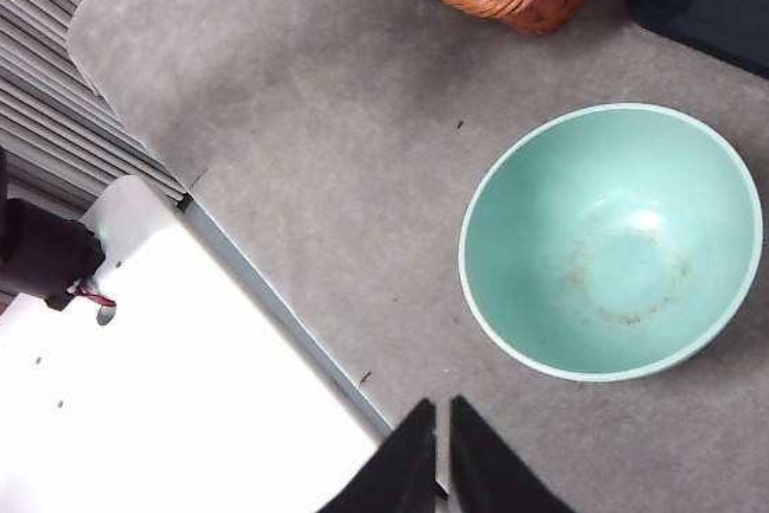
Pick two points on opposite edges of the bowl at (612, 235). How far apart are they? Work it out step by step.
Actual size ≈ 11.7 cm
Edges: (459, 241), (761, 241)
Apparent size = 761 - 459 = 302 px
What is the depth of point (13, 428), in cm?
45.8
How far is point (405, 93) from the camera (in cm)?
40.2
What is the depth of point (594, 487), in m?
0.27
